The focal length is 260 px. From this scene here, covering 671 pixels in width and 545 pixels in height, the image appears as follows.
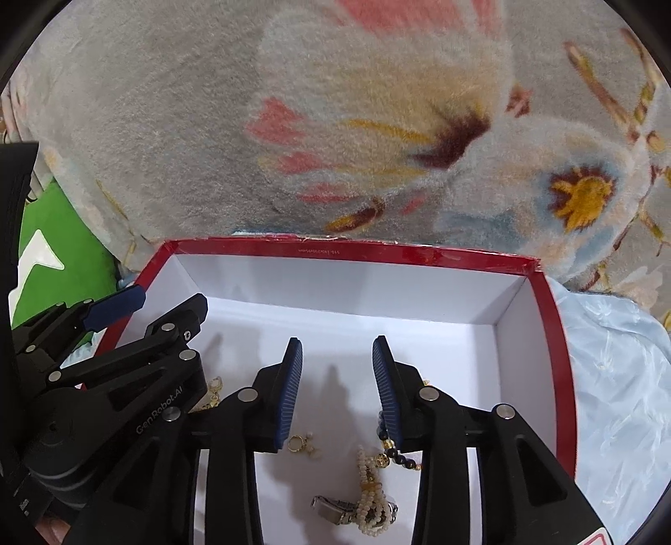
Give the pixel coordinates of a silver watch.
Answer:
[336, 509]

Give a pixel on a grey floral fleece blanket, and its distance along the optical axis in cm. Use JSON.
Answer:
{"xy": [378, 105], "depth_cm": 12.8}

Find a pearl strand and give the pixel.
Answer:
(371,495)

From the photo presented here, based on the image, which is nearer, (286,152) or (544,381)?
(544,381)

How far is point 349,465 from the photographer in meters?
0.16

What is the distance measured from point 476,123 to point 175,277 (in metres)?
0.29

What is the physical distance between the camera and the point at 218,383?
211 mm

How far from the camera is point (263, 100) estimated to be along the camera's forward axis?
0.14m

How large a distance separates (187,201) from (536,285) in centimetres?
31.5

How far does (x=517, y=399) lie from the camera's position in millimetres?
143

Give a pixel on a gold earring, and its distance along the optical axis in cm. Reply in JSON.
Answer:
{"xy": [300, 443], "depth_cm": 17.2}

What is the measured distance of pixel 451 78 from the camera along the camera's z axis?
0.10m

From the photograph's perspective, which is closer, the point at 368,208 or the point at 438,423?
the point at 438,423

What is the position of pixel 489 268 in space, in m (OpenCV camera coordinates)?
(0.108, -0.010, 0.161)

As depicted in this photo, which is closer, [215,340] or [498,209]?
[498,209]

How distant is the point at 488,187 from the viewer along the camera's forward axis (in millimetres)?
159

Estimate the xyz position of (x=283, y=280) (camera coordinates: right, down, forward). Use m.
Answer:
(-0.047, -0.001, 0.223)

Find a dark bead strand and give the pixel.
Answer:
(394, 453)

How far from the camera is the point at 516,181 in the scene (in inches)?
5.75

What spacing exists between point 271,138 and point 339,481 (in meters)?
0.25

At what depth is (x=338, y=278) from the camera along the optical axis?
0.21 meters

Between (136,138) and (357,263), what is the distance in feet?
0.77
